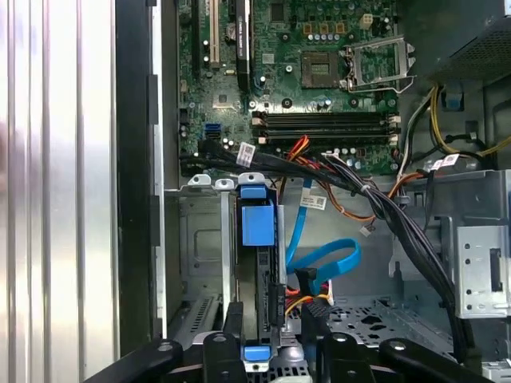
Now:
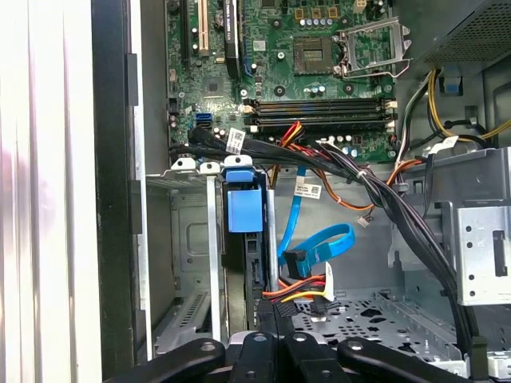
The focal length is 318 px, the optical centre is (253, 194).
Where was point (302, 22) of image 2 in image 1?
[310, 37]
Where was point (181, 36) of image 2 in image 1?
[192, 47]
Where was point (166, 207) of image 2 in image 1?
[175, 214]
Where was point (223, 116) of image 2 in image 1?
[232, 126]
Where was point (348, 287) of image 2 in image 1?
[349, 294]
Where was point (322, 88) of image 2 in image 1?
[328, 102]
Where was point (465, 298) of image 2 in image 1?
[462, 311]
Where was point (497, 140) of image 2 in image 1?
[496, 155]
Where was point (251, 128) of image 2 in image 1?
[259, 139]
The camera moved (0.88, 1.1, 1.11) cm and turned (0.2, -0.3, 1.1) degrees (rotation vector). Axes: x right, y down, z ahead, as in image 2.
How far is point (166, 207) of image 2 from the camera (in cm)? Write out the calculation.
Match in image 1: (175, 214)
Lens distortion: small
Corrected for the turn = (175, 214) rotated by (-0.2, 0.3, -1.1) degrees = (177, 217)
Parallax in x = 177 - 166 = 11 px
Pixels from centre = 177 - 253 = -76 px
Depth = (focal length * move right - pixels from centre * move ahead) / parallax = (318 * 0.88 - (-76) * 1.11) / 11 = (279.84 - (-84.36)) / 11 = 364.2 / 11 = 33.1 cm
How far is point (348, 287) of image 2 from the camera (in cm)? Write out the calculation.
Match in image 1: (349, 294)
Lens distortion: small
Corrected for the turn = (349, 294) rotated by (-0.2, 0.3, -1.1) degrees = (353, 294)
Parallax in y = 294 - 287 = 7 px, too small to triangulate
Estimated depth ~ 35.4 cm
